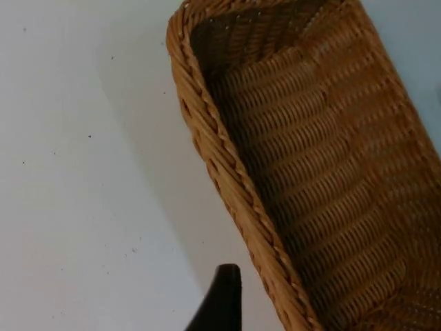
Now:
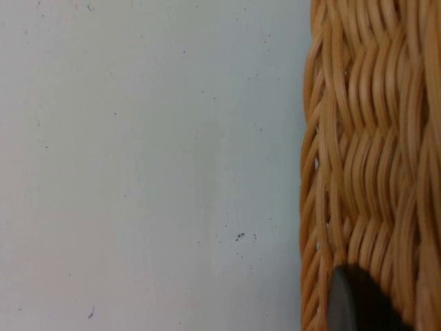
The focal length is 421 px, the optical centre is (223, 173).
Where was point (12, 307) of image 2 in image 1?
out of view
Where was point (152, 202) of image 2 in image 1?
out of view
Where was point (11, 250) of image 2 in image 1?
out of view
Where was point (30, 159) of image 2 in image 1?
out of view
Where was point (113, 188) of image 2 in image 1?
out of view
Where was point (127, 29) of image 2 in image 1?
[168, 239]
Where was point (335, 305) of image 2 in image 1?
on the gripper
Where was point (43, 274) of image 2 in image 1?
out of view
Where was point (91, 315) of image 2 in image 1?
out of view
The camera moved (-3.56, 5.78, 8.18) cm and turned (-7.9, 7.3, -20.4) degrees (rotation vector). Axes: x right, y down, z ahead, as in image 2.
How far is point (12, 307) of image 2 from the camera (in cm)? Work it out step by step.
Same point in image 1: out of view, so can't triangulate
Estimated depth ≈ 19.4 cm
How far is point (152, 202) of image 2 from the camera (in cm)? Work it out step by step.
Same point in image 1: out of view, so can't triangulate
Estimated depth ≈ 23.3 cm
